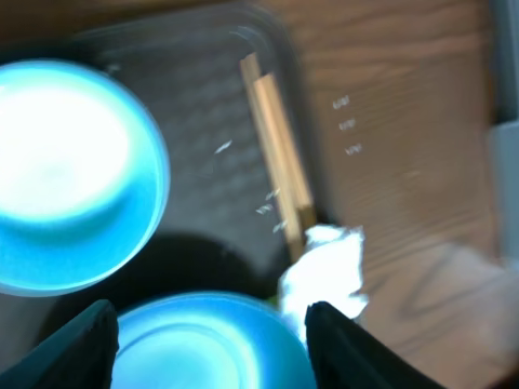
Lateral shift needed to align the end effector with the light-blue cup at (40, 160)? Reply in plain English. I need to move sideways to line up with the light-blue cup at (40, 160), and the move is 110 millimetres left.
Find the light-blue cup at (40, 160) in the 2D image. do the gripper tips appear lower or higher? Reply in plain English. In the 2D image, the gripper tips appear lower than the light-blue cup at (40, 160).
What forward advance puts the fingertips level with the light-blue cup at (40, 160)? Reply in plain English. The fingertips would draw level with the light-blue cup at (40, 160) after a forward move of 138 millimetres.
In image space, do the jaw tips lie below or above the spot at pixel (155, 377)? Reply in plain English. In the image, the jaw tips are above the spot at pixel (155, 377).
